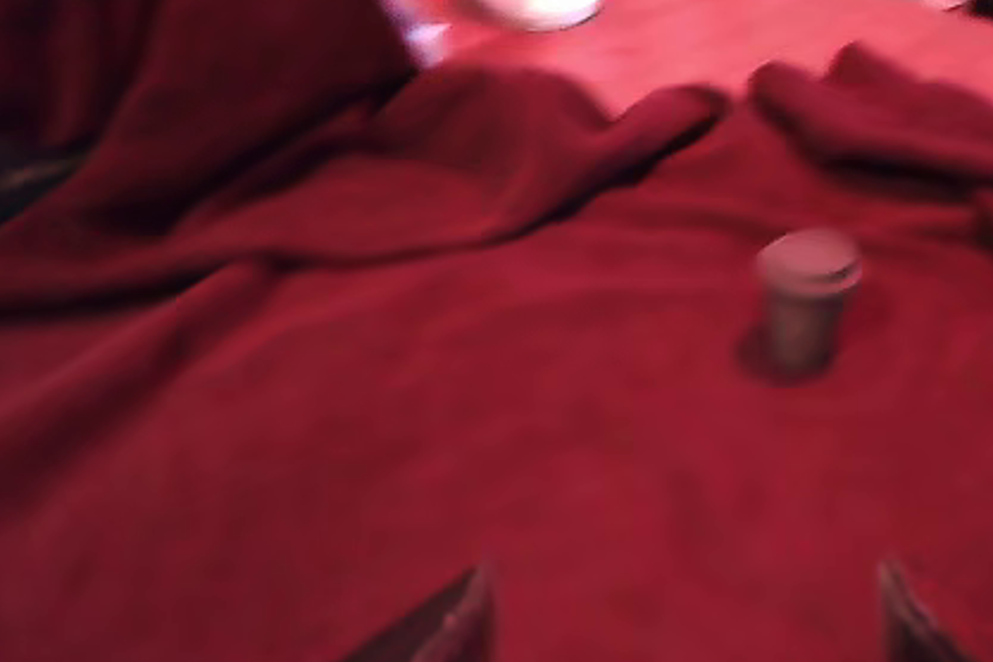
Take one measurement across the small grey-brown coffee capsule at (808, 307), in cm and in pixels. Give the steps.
Real span ≈ 5.2 cm
Edge pixels: (808, 229), (808, 375)
Span in pixels = 375 - 229 = 146 px
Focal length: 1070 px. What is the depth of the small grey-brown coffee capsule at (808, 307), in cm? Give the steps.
Depth = focal length * real span / span in pixels = 1070 * 5.2 / 146 = 38.1 cm
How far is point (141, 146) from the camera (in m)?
0.416
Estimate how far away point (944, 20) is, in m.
0.679
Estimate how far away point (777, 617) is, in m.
0.294
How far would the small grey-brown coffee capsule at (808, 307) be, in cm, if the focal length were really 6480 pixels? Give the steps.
Depth = focal length * real span / span in pixels = 6480 * 5.2 / 146 = 230.8 cm
